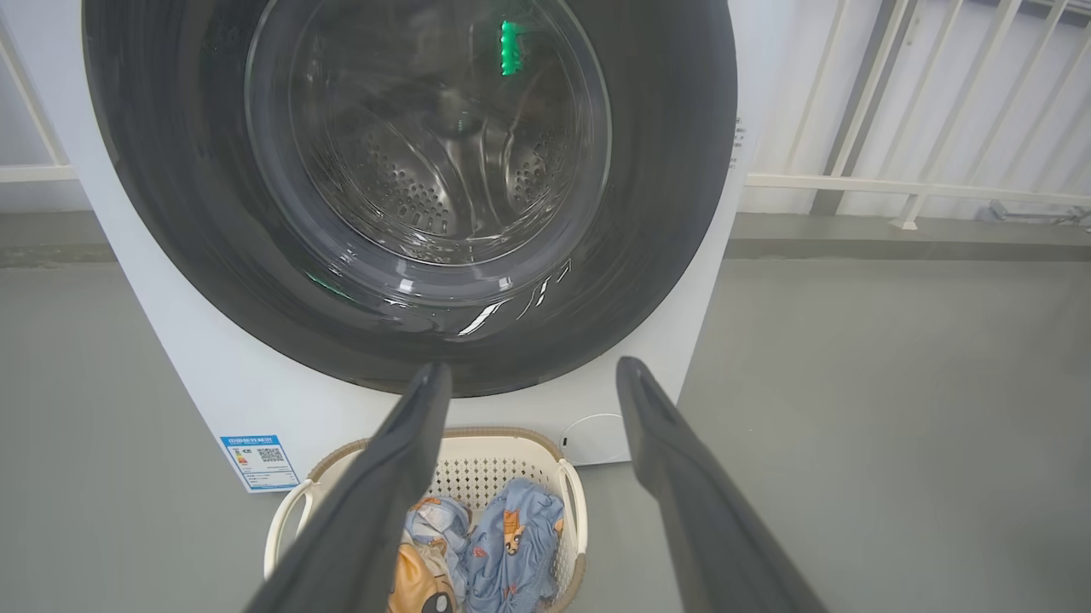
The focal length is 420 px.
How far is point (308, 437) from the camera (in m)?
0.460
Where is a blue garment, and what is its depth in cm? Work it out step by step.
Pixel: (513, 541)
Edge pixels: (470, 543), (555, 552)
Size in the image = sqrt((555 - 470)^2 + (552 - 543)^2) = 85 px
Physical size: about 8.1 cm
Distance = focal length * physical size / size in the image = 420 * 8.1 / 85 = 40.0 cm
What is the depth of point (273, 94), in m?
0.308
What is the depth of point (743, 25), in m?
0.282
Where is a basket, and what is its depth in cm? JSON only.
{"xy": [490, 456], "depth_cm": 44.7}
